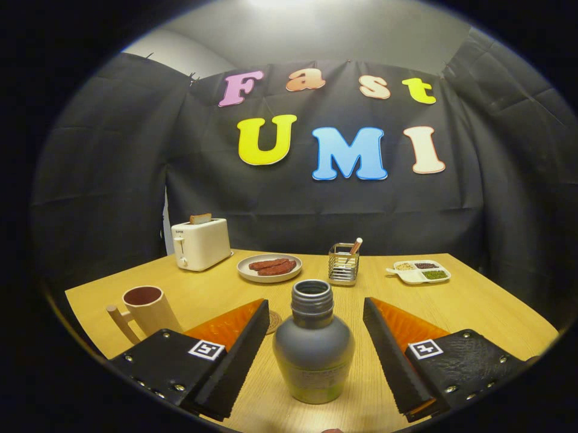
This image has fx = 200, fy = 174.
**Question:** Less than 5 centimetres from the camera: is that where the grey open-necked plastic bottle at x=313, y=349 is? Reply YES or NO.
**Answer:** NO

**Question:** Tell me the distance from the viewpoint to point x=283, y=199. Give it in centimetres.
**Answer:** 89.0 centimetres

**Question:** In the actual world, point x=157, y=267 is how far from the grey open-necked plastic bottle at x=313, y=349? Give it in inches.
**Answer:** 28.7 inches

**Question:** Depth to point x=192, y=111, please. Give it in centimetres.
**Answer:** 109.6 centimetres

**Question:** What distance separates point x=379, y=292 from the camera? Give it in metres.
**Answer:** 0.374 metres

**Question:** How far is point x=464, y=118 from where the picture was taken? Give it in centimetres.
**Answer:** 54.8 centimetres

